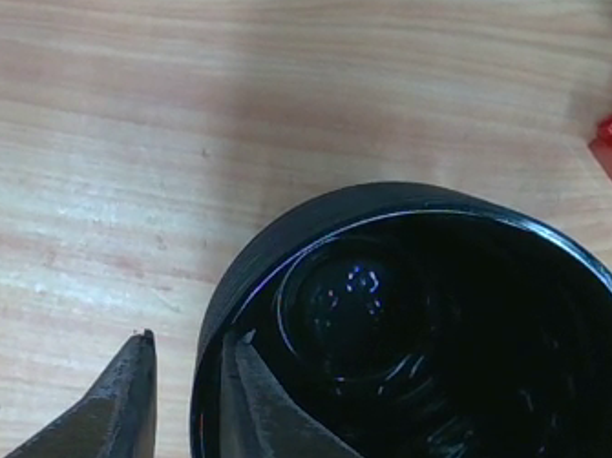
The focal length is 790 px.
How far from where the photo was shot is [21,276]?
0.267m

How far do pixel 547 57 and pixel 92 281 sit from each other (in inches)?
6.71

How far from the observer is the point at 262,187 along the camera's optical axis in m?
0.271

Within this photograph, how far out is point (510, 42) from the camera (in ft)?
0.895

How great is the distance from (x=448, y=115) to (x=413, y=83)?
0.053 feet

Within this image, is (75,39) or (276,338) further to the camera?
(75,39)

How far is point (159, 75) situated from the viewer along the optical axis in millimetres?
262

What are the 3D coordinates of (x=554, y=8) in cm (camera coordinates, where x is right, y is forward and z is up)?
(7.9, 27.3, 7.2)

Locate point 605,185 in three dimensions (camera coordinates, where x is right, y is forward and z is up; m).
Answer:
(0.100, 0.283, 0.014)

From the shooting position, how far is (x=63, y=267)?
0.268m

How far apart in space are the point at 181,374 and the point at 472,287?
0.389 feet

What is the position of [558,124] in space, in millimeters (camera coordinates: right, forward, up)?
(83, 279, 34)

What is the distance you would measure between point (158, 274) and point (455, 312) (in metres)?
0.108

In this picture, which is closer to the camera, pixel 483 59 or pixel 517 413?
pixel 517 413

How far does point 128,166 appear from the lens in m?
0.266

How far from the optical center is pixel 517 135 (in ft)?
0.911

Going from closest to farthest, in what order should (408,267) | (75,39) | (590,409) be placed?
(590,409) < (408,267) < (75,39)

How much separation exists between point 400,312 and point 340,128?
0.247ft

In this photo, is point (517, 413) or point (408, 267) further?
point (408, 267)

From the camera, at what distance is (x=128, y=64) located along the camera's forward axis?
0.261m

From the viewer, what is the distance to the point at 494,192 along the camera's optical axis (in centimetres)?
28.0

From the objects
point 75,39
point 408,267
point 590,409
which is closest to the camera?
point 590,409
